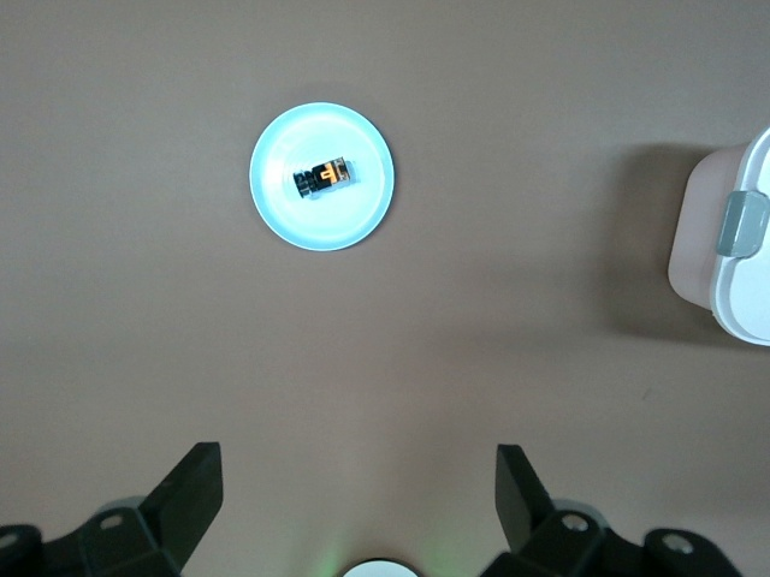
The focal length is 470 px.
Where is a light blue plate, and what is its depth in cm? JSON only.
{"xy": [317, 132], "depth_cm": 59.6}
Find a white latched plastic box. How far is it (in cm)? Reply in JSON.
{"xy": [720, 255], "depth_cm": 47.3}
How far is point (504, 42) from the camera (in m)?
0.576
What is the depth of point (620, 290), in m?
0.628
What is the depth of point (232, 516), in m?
0.708
